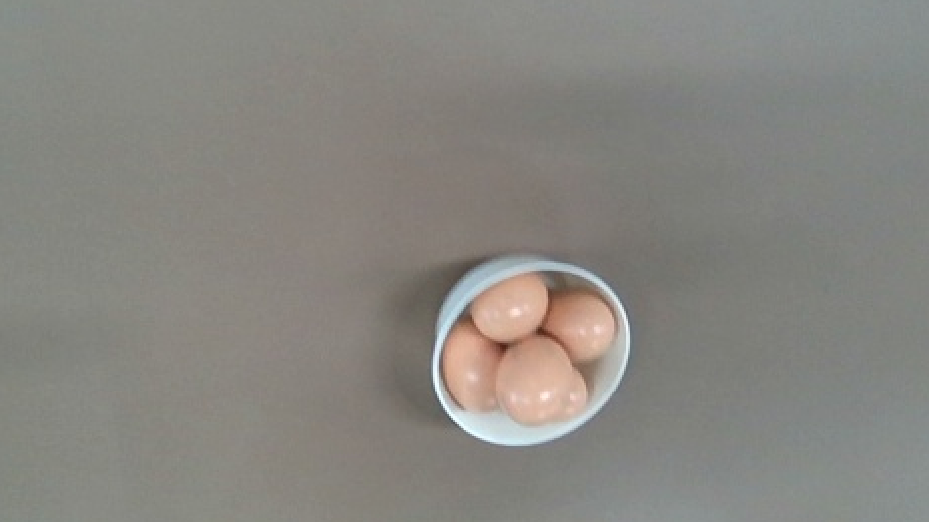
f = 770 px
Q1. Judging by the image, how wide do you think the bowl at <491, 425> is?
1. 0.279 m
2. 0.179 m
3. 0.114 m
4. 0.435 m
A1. 3.

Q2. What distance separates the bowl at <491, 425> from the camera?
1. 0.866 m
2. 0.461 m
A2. 2.

